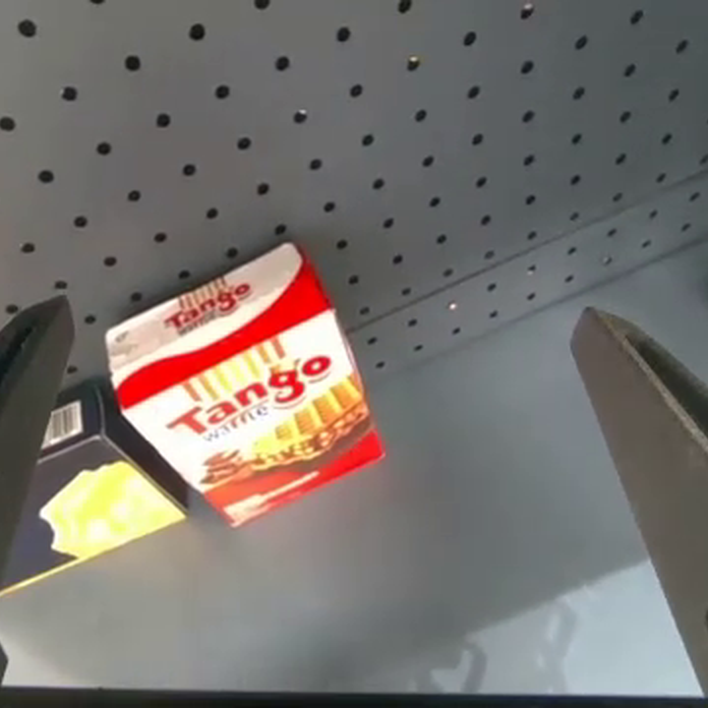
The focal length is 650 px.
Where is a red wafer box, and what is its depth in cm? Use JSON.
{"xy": [238, 386], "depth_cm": 28.3}
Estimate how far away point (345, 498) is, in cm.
36.4
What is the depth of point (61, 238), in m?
0.267
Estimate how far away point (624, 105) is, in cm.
29.5
